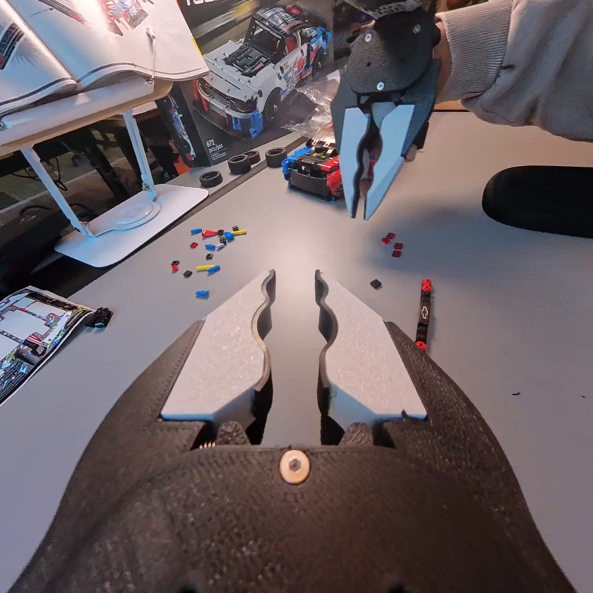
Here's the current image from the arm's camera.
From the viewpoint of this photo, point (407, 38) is 0.207 meters away.
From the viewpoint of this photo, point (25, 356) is 0.249 meters away.
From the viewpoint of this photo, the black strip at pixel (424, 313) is 0.213 meters away.
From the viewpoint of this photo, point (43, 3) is 0.258 meters away.
